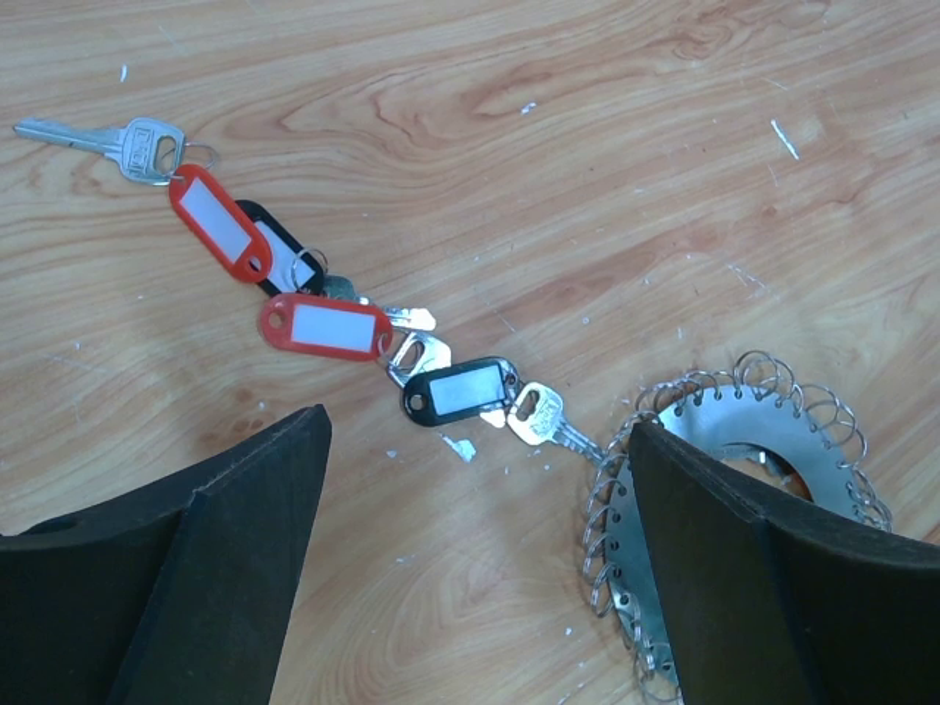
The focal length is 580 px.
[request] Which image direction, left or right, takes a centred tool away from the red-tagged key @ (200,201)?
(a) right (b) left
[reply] a
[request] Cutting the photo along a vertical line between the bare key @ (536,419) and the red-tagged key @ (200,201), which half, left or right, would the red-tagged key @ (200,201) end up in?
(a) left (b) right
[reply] a
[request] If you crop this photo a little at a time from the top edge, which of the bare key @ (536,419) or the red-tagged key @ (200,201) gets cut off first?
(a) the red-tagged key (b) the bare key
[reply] a
